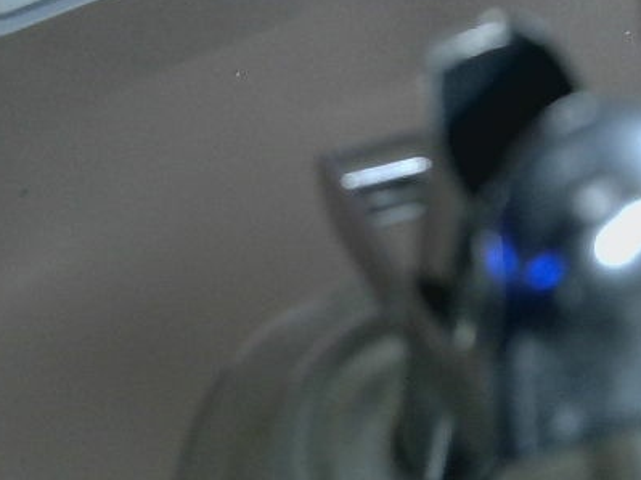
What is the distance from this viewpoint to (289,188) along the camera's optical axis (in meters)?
0.331

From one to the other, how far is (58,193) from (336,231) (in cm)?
12.1

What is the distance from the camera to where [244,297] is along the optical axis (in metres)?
0.360

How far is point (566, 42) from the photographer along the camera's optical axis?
0.327 metres

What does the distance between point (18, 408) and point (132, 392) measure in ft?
0.172

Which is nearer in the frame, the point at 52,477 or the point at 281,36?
the point at 281,36

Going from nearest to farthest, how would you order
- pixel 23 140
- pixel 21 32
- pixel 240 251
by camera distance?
1. pixel 21 32
2. pixel 23 140
3. pixel 240 251

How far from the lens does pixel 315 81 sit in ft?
0.999

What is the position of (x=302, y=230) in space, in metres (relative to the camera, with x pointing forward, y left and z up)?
(0.346, 0.008, 0.005)

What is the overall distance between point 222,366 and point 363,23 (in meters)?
0.187

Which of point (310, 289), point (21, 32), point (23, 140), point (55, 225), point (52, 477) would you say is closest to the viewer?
point (21, 32)

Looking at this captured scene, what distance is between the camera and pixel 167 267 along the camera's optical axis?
0.337 metres

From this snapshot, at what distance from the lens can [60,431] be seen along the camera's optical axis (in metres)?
0.375

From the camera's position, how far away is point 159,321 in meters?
0.353

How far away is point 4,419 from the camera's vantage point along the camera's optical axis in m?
0.361

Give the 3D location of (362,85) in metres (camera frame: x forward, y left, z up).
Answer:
(0.311, -0.018, 0.065)

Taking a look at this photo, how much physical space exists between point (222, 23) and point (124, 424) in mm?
215

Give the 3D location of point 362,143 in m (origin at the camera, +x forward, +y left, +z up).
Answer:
(0.328, -0.019, 0.043)

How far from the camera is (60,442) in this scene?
38.0cm

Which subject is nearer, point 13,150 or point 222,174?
point 13,150

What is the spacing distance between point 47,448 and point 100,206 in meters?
0.145

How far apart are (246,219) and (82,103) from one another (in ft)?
0.287

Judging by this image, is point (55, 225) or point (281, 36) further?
point (55, 225)
